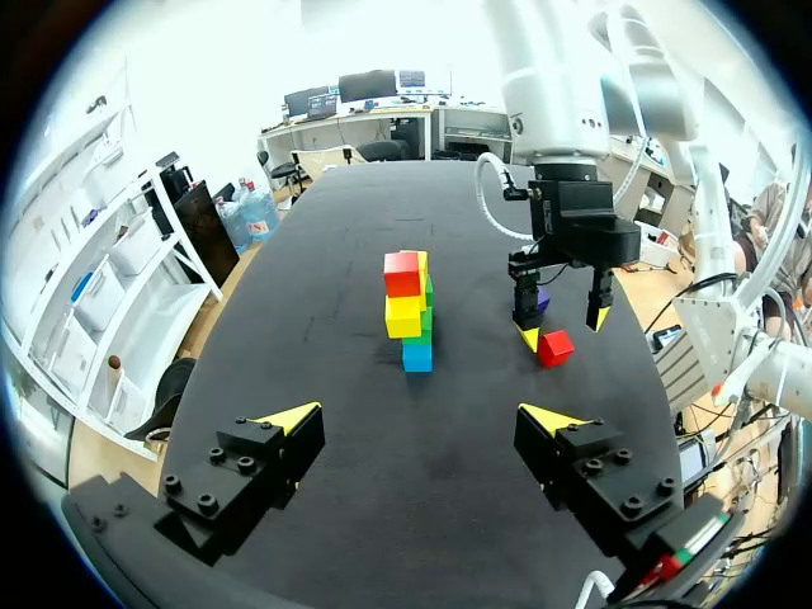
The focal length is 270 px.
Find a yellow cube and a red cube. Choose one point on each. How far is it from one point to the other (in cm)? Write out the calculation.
Yellow cube: at (401, 326), depth ≈ 23.6 cm
Red cube: at (401, 265), depth ≈ 22.9 cm
Difference in the image plane ≈ 5.3 cm
Depth difference = 23.6 − 22.9 = 0.7 cm
Straight-line distance = √(difference in the image plane² + depth difference²) = √(5.3² + 0.7²) = 5.3 cm
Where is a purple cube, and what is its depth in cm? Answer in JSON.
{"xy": [546, 297], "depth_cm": 31.8}
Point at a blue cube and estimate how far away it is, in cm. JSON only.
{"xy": [415, 354], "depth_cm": 27.2}
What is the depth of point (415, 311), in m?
0.233
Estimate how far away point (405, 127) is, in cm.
202.1
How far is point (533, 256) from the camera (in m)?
0.238
